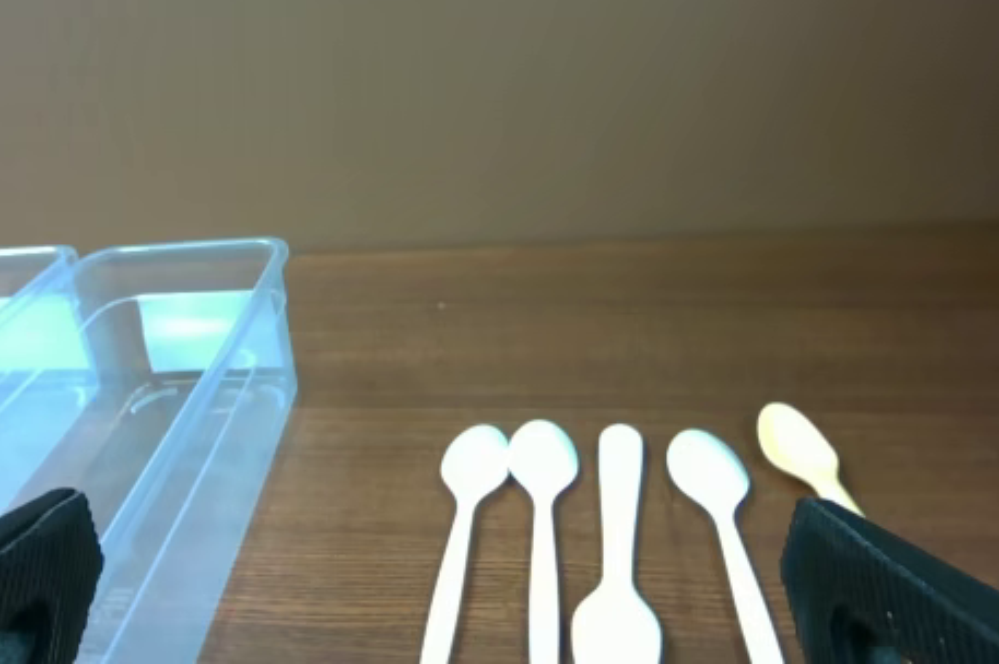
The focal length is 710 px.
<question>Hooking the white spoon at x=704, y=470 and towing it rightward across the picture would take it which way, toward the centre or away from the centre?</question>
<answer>away from the centre</answer>
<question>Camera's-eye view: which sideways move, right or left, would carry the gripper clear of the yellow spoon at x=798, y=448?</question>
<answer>left</answer>
